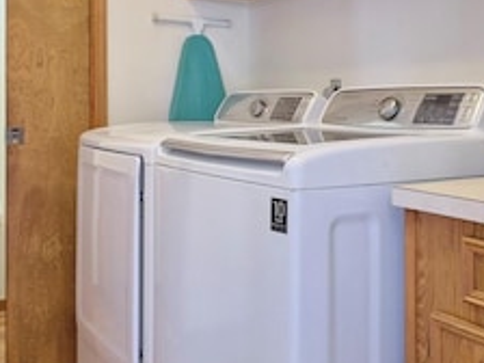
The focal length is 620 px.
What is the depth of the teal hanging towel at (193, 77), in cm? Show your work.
Opposite edges: (204, 33), (188, 122)
True size: about 39.1 cm
Apparent size = sqrt((204 - 188)^2 + (122 - 33)^2) = 90 px
Depth = focal length * true size / apparent size = 620 * 39.1 / 90 = 269.4 cm
